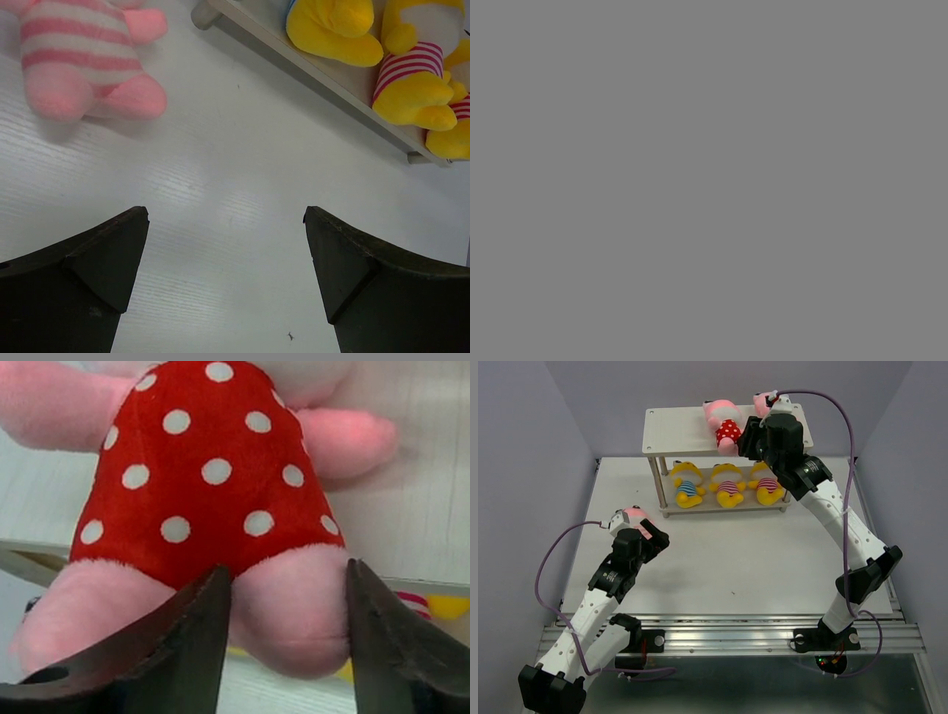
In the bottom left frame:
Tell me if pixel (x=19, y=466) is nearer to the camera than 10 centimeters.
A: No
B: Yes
A
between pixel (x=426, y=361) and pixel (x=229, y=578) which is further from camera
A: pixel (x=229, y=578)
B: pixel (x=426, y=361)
B
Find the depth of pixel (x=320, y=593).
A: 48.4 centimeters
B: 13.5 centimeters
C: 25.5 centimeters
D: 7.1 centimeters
B
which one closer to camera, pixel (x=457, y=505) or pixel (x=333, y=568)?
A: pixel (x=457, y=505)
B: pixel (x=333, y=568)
B
